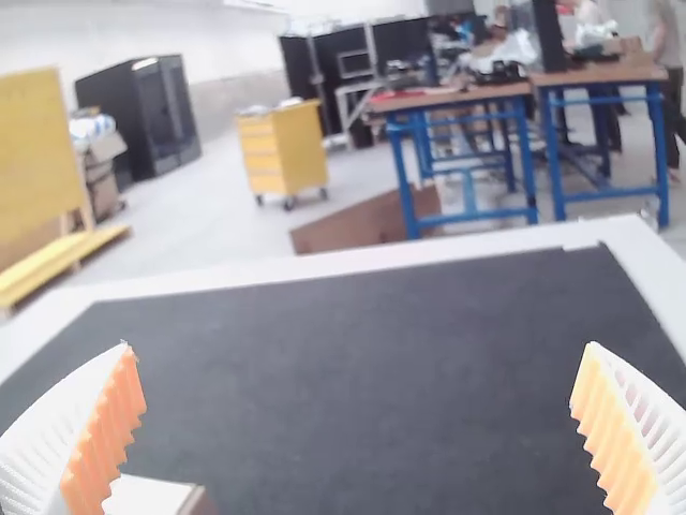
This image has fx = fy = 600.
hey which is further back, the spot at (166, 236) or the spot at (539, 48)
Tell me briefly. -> The spot at (166, 236) lies farther out.
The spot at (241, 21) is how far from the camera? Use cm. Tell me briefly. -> 791 cm or so.
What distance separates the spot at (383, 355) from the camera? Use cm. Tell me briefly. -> The spot at (383, 355) sits about 72 cm away.
